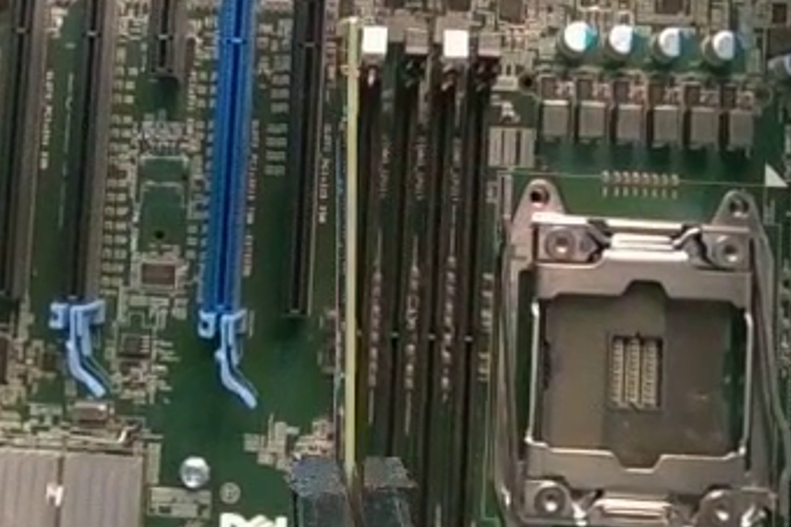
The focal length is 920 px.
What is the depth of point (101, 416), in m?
0.258
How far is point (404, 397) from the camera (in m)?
0.255
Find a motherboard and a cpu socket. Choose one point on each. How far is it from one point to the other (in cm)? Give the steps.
Motherboard: pixel (253, 166), depth: about 26.4 cm
Cpu socket: pixel (638, 355), depth: about 25.4 cm
Gap in the image plane: about 11.9 cm
Depth gap = 26.4 - 25.4 = 1.0 cm
Straight-line distance = sqrt(gap in the image plane^2 + depth gap^2) = sqrt(11.9^2 + 1.0^2) = 11.9 cm
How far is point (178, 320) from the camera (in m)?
0.261
